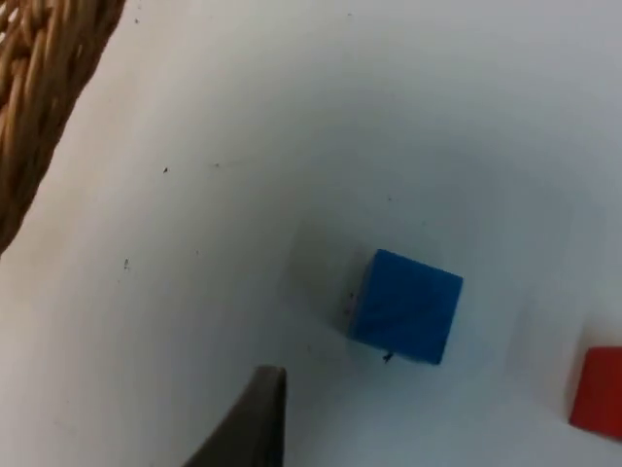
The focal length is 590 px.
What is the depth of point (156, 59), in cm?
37.0
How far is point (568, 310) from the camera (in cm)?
34.2
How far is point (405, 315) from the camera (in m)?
0.293
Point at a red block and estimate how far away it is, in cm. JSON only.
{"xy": [595, 390], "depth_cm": 31.9}
